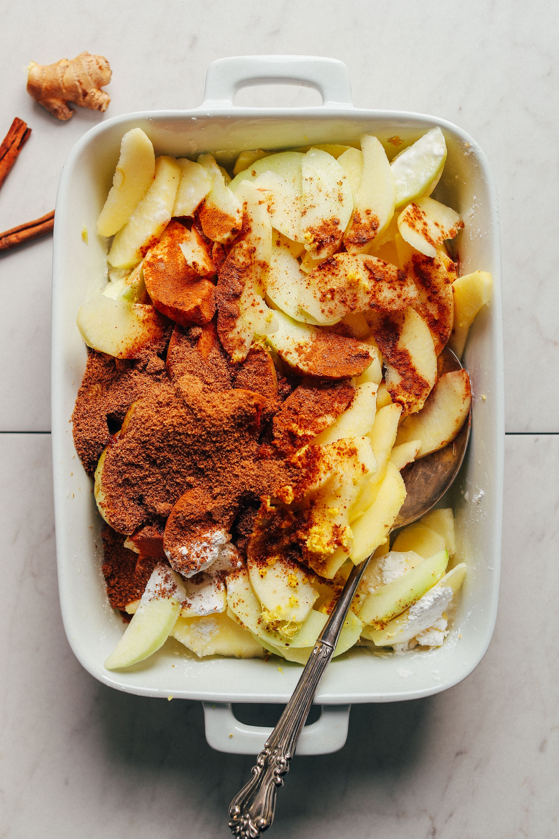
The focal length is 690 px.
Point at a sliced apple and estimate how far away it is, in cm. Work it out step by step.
Location: (371, 198)
Edges: (362, 252), (379, 143)
Span in pixels = √((379 − 362)² + (252 − 143)²) = 110 px
True span ≈ 5.7 cm
Distance from the camera = focal length × true span / span in pixels = 690 × 5.7 / 110 = 35.8 cm
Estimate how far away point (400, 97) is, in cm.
41.6
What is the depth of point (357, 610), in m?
0.365
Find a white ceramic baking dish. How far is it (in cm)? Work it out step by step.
Location: (464, 493)
Edges: (258, 60), (298, 750)
Span in pixels = √((298 − 258)² + (750 − 60)²) = 691 px
True span ≈ 35.6 cm
Distance from the camera = focal length × true span / span in pixels = 690 × 35.6 / 691 = 35.5 cm
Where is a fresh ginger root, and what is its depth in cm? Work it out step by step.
Location: (70, 84)
Edges: (27, 88), (110, 80)
Span in pixels = √((110 − 27)² + (88 − 80)²) = 83 px
True span ≈ 5.0 cm
Distance from the camera = focal length × true span / span in pixels = 690 × 5.0 / 83 = 41.6 cm
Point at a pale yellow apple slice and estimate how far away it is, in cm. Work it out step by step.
Location: (430, 289)
Edges: (399, 234), (447, 340)
Span in pixels = √((447 − 399)² + (340 − 234)²) = 116 px
True span ≈ 6.1 cm
Distance from the camera = focal length × true span / span in pixels = 690 × 6.1 / 116 = 36.3 cm
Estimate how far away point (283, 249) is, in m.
0.366
